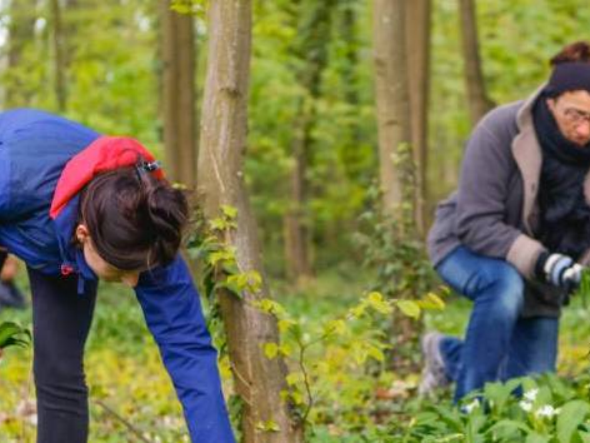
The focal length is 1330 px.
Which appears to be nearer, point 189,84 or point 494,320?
point 494,320

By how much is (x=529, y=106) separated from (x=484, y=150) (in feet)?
0.87

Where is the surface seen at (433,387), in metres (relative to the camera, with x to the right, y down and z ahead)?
(0.68, 0.81, 6.51)

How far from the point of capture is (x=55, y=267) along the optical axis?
403 cm

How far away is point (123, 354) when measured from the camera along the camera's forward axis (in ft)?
31.8

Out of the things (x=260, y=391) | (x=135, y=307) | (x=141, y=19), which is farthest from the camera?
(x=141, y=19)

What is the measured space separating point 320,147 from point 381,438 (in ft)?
53.9

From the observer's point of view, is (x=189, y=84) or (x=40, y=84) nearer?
(x=189, y=84)

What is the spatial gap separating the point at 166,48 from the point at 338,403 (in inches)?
242

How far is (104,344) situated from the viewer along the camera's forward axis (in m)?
9.97

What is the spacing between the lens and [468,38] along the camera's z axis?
41.3 ft

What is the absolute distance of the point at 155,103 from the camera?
2038cm

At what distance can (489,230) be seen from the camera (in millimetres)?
5597

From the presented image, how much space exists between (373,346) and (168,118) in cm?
822

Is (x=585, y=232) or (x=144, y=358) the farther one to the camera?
(x=144, y=358)

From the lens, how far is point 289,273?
21.0 meters

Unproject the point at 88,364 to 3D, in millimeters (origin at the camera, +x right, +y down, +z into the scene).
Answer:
(-1376, 953, 8913)

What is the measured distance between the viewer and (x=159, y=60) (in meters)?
15.1

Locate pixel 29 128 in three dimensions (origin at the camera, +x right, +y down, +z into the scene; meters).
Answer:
(-0.79, -0.28, 3.98)

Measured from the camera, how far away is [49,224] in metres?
3.84

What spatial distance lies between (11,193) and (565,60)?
2.64 m

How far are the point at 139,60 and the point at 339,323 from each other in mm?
14328

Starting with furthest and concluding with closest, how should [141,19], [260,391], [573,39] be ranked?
[141,19]
[573,39]
[260,391]
